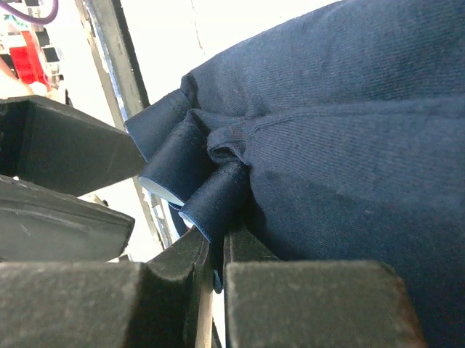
Q: What left-right shift would put the TCP in line with the navy fabric @ (338, 104)? Answer in a sentence.
A: With respect to the gripper tips, the lateral displacement of the navy fabric @ (338, 104) is 3.5 centimetres right.
Q: How much distance separates the camera from the navy fabric @ (338, 104)? Answer in a sentence.
A: Relative to the camera, the navy fabric @ (338, 104) sits at a depth of 7.9 centimetres.
